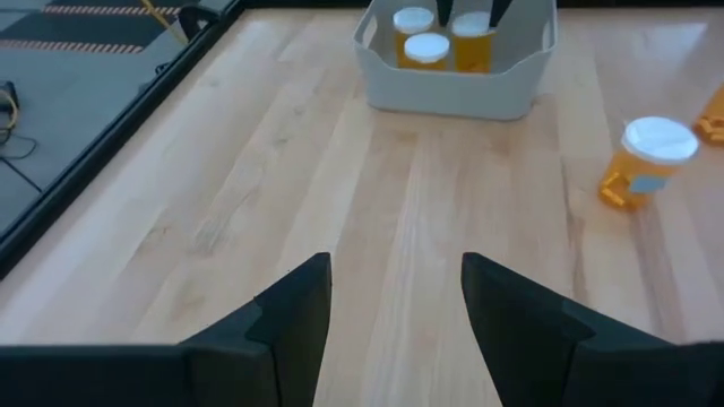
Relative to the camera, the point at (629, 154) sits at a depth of 27.0 centimetres.
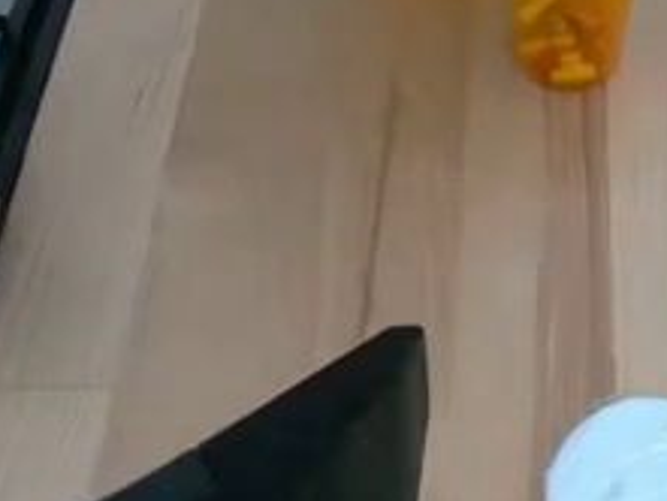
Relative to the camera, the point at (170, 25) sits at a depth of 35.2 centimetres.
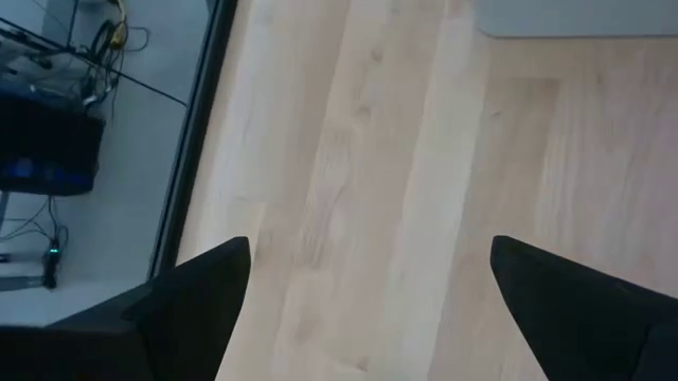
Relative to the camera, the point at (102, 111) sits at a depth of 214.1 centimetres.
